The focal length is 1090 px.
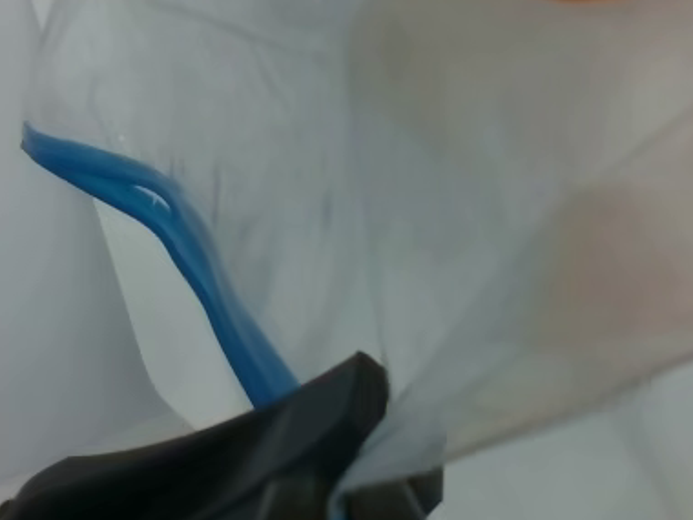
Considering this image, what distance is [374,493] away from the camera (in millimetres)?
109

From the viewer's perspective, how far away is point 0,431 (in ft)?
2.848

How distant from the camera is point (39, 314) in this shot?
826 millimetres

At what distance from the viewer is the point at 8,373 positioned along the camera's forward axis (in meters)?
0.842

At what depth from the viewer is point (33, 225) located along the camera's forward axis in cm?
78.6

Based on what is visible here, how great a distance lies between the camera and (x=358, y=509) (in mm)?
105

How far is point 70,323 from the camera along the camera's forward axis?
0.844 meters
